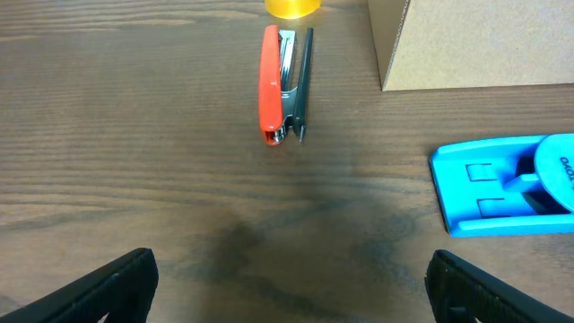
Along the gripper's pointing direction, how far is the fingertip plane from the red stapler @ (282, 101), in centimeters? approx. 12.6 cm
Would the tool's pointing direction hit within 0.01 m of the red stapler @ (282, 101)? no
